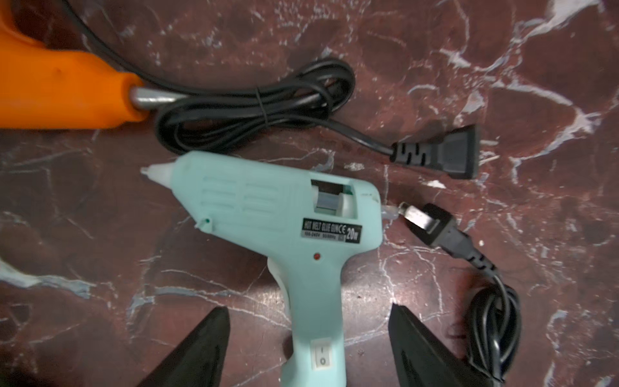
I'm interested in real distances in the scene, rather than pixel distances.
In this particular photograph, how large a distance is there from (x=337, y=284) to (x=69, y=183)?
14.6 cm

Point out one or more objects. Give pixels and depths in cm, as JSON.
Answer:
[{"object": "mint-green plastic glue gun", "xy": [268, 214], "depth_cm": 9.8}]

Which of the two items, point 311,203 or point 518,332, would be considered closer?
point 311,203

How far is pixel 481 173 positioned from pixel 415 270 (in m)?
0.068

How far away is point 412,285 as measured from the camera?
0.133 metres

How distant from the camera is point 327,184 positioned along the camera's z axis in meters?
0.105

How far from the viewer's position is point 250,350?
12.7 cm

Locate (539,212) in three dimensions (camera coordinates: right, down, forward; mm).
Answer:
(145, 12, 136)

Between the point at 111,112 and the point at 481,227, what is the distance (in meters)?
0.205

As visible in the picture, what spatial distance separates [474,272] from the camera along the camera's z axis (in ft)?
0.445

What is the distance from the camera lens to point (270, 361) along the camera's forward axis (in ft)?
0.423

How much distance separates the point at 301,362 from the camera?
10.6cm

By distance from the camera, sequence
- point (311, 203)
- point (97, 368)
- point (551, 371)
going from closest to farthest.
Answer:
point (311, 203) → point (97, 368) → point (551, 371)

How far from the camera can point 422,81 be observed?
12.3 centimetres

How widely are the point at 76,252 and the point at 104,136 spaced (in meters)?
0.060

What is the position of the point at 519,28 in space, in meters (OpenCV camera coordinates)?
(0.122, -0.089, 0.125)

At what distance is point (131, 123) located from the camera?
112 mm
